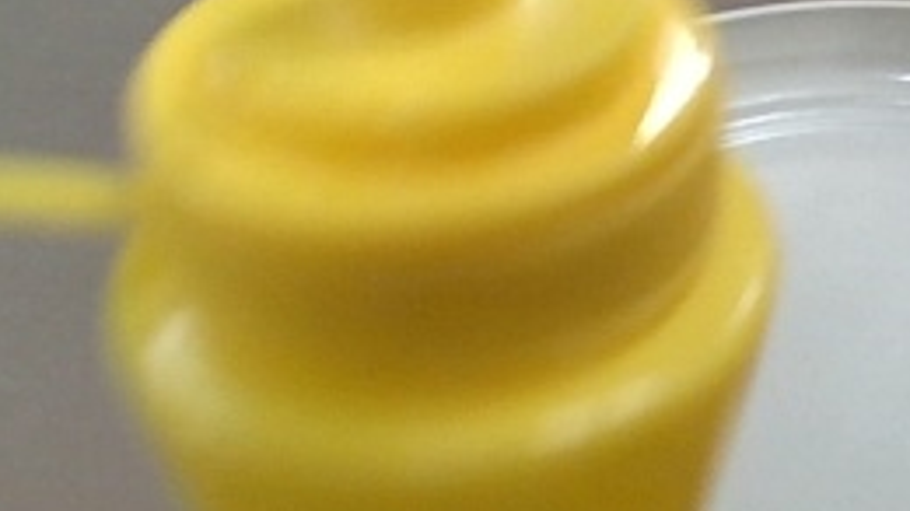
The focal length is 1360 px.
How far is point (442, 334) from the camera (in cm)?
7.6
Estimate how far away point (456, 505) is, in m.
0.08
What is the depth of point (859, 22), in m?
0.33
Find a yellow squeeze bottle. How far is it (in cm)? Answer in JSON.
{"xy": [439, 302], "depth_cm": 7.5}
